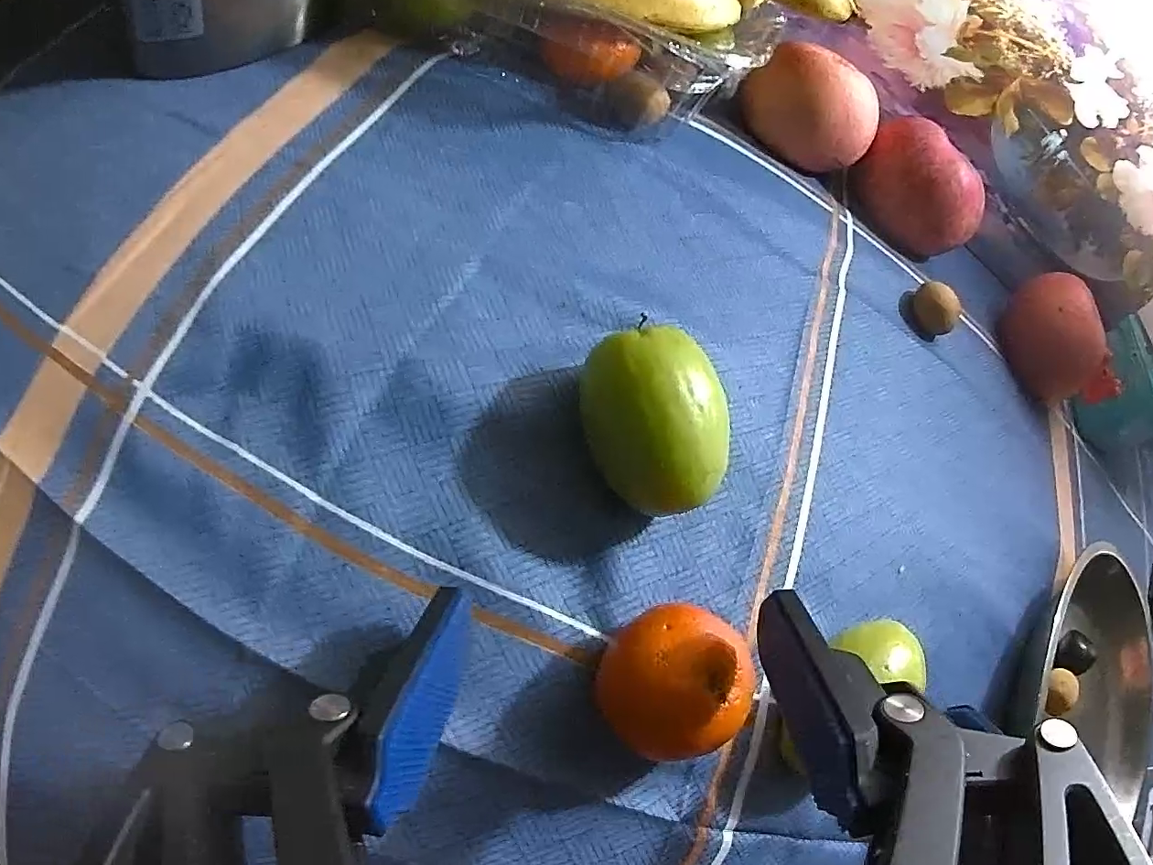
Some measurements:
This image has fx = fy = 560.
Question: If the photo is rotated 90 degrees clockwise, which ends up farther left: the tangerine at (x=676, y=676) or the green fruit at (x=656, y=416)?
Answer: The tangerine

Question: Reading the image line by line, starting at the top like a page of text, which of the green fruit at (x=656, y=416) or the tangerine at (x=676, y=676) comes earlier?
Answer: The green fruit

